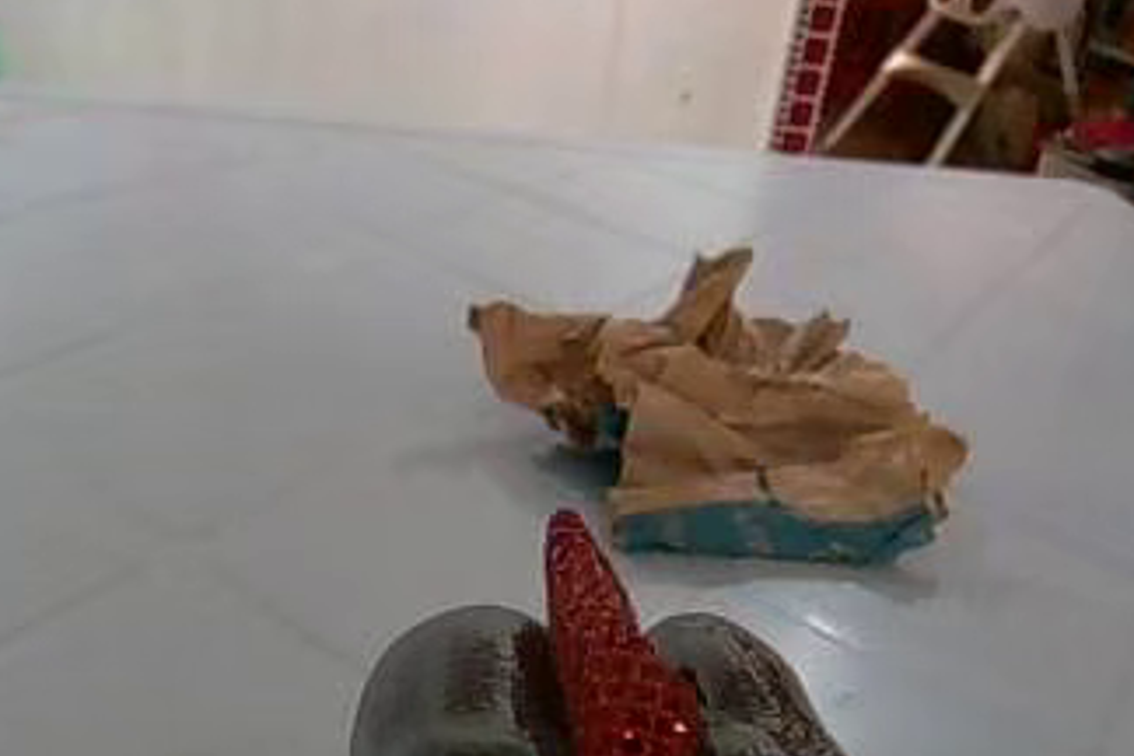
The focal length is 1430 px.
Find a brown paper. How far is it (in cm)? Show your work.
Location: (747, 411)
Endpoints: (489, 377), (909, 390)
Span in the image = sqrt((909 - 489)^2 + (390 - 377)^2) = 420 px
Actual span: about 13.2 cm
Distance = focal length * actual span / span in the image = 1430 * 13.2 / 420 = 44.9 cm
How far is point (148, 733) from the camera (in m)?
0.299
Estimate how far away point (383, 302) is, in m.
0.539
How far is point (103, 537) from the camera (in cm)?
36.7
